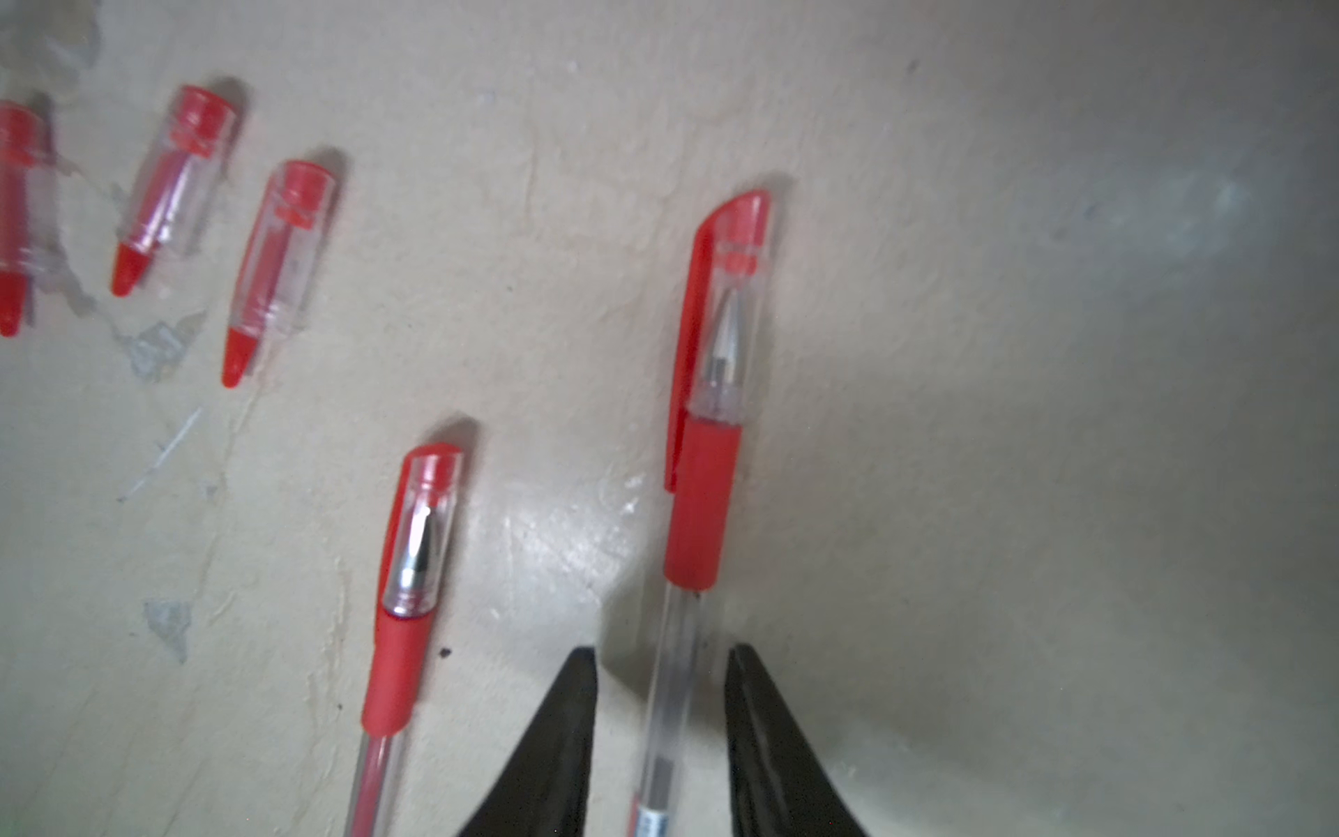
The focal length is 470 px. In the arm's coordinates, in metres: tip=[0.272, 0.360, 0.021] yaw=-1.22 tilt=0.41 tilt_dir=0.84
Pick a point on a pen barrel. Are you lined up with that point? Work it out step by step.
Pen barrel: at (708, 455)
Where the gripper would land: (661, 668)
Offset right in the picture ≈ 0.011 m
Offset up in the picture ≈ 0.044 m
Picture right, in the arm's axes = (cos(yaw), sin(yaw)) = (cos(-1.22), sin(-1.22)) = (0.344, -0.939)
Picture up, in the arm's axes = (-sin(yaw), cos(yaw)) = (0.939, 0.344)
Move = offset right · picture right + offset up · picture up = 0.011 · (0.344, -0.939) + 0.044 · (0.939, 0.344) = (0.045, 0.005) m
Target = tip + move = (0.272, 0.360) + (0.045, 0.005) = (0.317, 0.365) m
Length of the move = √(0.045² + 0.005²) = 0.045 m
Lined up (within 0.02 m)? 0.045 ≥ 0.02, so no
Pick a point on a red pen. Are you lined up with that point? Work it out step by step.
Red pen: at (286, 234)
Where the gripper would land: (661, 668)
Offset right in the picture ≈ -0.077 m
Offset up in the picture ≈ 0.084 m
Picture right, in the arm's axes = (cos(yaw), sin(yaw)) = (cos(-1.22), sin(-1.22)) = (0.344, -0.939)
Picture up, in the arm's axes = (-sin(yaw), cos(yaw)) = (0.939, 0.344)
Move = offset right · picture right + offset up · picture up = -0.077 · (0.344, -0.939) + 0.084 · (0.939, 0.344) = (0.052, 0.101) m
Target = tip + move = (0.272, 0.360) + (0.052, 0.101) = (0.324, 0.461) m
Length of the move = √(0.052² + 0.101²) = 0.114 m
Lined up (within 0.02 m)? 0.114 ≥ 0.02, so no
